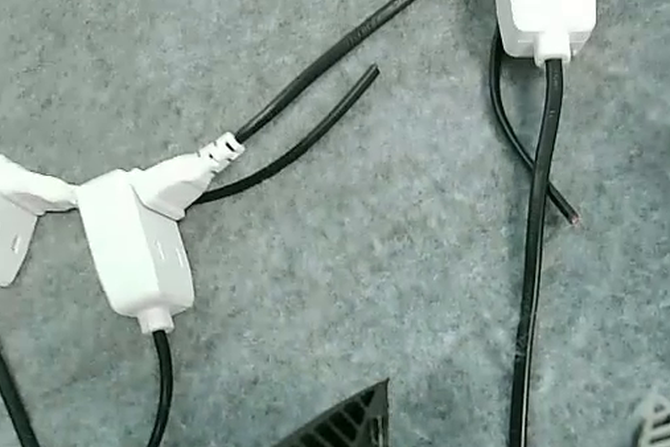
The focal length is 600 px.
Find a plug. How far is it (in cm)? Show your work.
Pixel: (541, 27)
Edges: (500, 29), (592, 29)
Apparent size = 592 - 500 = 92 px
Actual size ≈ 2.9 cm
Distance from the camera = focal length · actual size / apparent size = 600 · 2.9 / 92 = 18.9 cm
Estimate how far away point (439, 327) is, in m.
0.189
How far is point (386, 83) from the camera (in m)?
0.219
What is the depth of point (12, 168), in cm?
22.8
